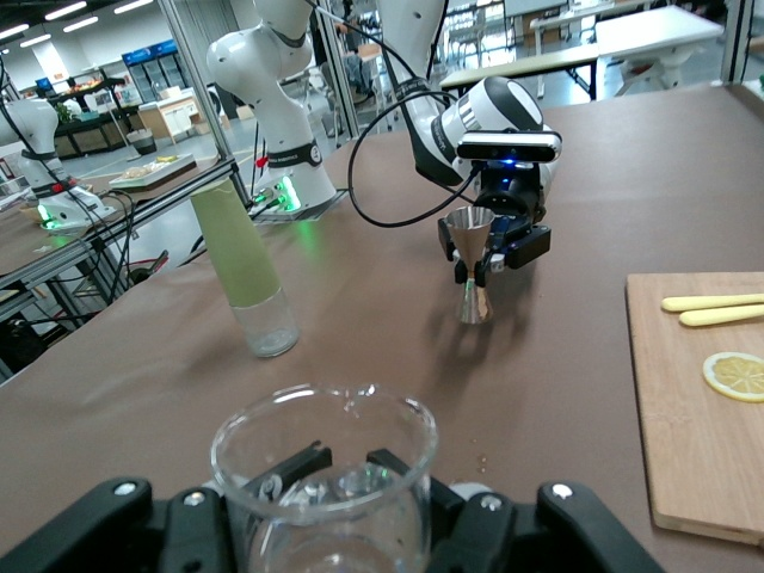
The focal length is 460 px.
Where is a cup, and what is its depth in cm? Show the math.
Position in the image: (322, 506)
Endpoints: (215, 479), (429, 479)
Size in the image = 429 − 215 = 214 px
Physical size ≈ 5.3 cm
Distance from the camera = focal length × physical size / size in the image = 460 × 5.3 / 214 = 11.4 cm
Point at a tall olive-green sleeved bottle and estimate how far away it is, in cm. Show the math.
Position in the image: (236, 251)
Endpoints: (208, 185), (280, 353)
Size in the image = √((280 − 208)² + (353 − 185)²) = 183 px
Physical size ≈ 23.4 cm
Distance from the camera = focal length × physical size / size in the image = 460 × 23.4 / 183 = 58.8 cm
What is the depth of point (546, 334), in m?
0.535
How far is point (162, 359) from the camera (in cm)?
67.7
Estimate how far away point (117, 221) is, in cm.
152.6
